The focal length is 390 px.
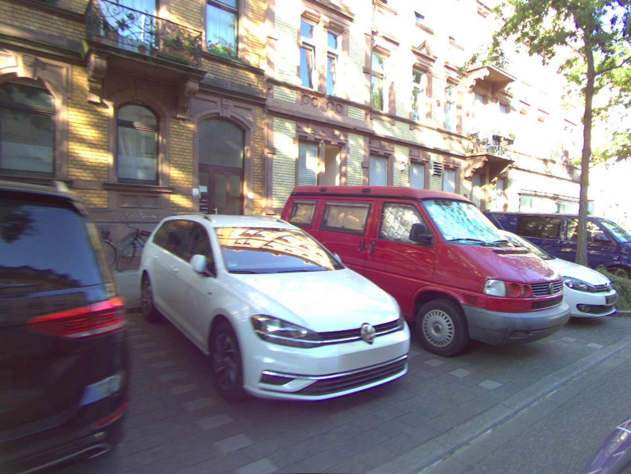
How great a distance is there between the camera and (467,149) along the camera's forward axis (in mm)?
17995

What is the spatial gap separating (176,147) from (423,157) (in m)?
10.2

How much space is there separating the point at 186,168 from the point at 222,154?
122cm

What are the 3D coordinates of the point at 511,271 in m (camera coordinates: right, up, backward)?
(2.11, -0.35, -4.21)

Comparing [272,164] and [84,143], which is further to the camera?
[272,164]

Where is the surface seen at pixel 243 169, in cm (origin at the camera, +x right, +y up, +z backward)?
(-207, 186, -1119)

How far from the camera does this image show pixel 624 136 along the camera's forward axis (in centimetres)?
1861

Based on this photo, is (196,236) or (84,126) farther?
(84,126)

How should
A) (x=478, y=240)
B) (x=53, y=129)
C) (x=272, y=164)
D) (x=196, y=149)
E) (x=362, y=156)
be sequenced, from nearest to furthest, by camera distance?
(x=478, y=240) < (x=53, y=129) < (x=196, y=149) < (x=272, y=164) < (x=362, y=156)

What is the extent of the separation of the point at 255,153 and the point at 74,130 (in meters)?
4.48

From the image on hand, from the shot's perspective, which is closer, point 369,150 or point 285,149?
point 285,149

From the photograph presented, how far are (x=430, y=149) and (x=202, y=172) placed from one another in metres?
9.97

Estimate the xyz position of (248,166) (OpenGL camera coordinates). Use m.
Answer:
(-1.92, 1.95, -11.15)

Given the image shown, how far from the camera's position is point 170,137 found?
9.75 metres

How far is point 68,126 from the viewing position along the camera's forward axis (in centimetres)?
837

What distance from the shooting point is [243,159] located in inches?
439

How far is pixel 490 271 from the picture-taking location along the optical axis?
420cm

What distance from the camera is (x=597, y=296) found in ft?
19.8

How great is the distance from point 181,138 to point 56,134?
265cm

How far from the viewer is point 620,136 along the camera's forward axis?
738 inches

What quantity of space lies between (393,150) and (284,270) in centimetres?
1214

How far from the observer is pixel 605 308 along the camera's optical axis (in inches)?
243

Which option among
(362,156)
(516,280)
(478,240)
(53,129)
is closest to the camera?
(516,280)
